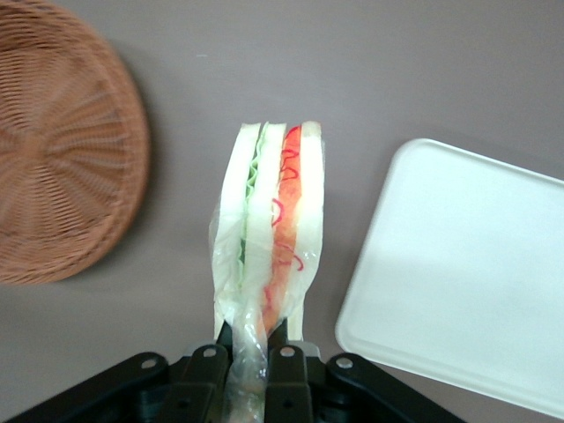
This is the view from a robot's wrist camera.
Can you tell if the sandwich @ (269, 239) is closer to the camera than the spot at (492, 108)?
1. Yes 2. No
1
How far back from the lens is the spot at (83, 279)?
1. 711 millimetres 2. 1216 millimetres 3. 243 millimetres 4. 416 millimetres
4
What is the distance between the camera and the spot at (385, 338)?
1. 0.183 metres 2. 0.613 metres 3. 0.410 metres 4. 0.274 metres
3
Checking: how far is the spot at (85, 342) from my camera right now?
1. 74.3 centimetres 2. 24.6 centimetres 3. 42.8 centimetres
3
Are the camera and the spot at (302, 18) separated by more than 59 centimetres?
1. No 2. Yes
1
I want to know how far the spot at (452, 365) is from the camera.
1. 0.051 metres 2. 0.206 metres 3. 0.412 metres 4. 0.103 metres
3
